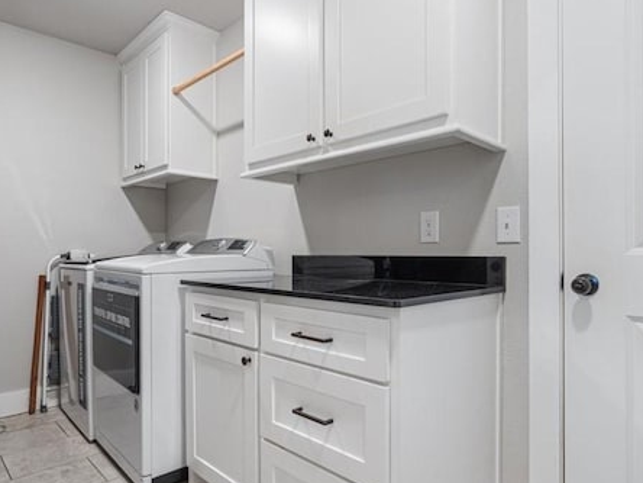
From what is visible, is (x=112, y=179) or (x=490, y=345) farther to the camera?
(x=112, y=179)

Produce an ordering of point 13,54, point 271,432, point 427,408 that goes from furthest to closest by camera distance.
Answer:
point 13,54 → point 271,432 → point 427,408

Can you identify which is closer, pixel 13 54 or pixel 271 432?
pixel 271 432

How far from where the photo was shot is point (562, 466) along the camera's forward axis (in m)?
1.38

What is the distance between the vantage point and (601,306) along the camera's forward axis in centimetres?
132

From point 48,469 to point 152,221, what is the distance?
1849 millimetres

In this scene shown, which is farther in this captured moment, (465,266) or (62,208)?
(62,208)

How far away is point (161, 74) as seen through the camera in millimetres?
2760

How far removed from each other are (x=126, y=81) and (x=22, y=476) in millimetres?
2481

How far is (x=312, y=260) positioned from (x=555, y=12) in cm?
135

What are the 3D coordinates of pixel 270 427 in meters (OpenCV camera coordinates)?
(-0.17, 0.60, 1.41)

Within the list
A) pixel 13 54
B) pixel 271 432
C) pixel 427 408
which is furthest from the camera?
pixel 13 54

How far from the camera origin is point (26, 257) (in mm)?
2801

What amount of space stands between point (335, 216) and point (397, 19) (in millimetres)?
931

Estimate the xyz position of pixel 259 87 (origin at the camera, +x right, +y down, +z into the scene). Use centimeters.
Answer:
(-26, -65, 190)

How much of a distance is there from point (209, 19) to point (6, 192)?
65.2 inches

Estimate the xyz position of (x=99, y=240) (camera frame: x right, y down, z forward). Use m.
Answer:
(-1.58, -0.01, 3.11)

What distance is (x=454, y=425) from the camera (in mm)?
1282

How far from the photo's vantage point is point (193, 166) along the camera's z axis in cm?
280

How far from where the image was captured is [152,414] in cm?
182

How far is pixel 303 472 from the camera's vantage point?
1.30 m

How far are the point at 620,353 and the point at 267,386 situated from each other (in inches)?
41.6

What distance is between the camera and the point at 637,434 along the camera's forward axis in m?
1.25
